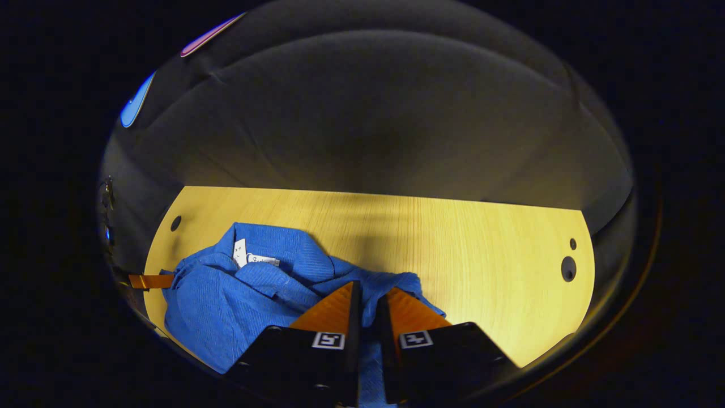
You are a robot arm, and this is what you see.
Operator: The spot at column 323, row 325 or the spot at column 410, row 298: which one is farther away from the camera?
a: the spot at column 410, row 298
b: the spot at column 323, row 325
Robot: a
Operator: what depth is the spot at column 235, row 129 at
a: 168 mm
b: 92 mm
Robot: a
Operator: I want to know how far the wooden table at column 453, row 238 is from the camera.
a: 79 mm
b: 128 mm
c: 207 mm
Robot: c
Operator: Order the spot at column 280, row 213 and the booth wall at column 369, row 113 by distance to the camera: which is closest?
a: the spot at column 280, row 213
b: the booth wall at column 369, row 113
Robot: b
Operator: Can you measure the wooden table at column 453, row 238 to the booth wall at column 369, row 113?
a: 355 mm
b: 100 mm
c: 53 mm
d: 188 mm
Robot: d
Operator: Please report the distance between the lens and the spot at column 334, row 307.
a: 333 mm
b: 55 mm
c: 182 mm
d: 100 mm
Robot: d
